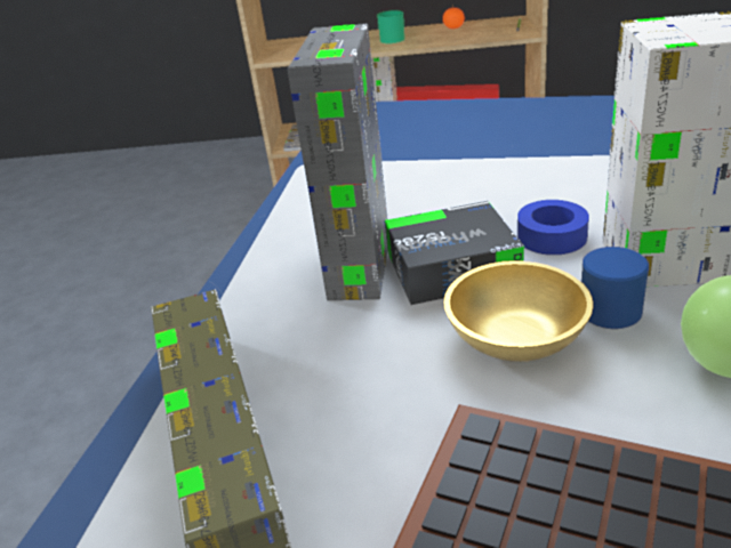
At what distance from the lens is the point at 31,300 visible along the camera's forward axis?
2.293m

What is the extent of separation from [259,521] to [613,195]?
0.324 meters

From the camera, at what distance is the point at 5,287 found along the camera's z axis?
2.385m

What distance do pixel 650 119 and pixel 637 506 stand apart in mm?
221

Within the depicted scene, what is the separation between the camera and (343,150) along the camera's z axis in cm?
43.0

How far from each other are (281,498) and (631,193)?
27.8 cm

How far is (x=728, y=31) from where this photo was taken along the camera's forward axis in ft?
1.292

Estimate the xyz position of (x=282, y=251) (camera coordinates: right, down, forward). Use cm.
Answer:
(-6.6, -1.8, 56.0)

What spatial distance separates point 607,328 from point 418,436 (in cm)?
14.5

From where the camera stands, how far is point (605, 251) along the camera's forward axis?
439mm

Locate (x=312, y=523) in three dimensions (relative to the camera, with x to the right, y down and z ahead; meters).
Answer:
(-0.026, 0.120, 0.339)

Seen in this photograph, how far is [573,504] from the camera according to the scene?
1.018 ft

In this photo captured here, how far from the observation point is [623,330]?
433 mm

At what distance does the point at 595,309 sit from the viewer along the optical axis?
43.2cm

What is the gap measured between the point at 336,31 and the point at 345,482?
28.7cm

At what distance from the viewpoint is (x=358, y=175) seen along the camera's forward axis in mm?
438

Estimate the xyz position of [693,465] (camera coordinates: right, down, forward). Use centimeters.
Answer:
(15.2, 8.9, 32.0)

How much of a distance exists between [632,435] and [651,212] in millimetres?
150
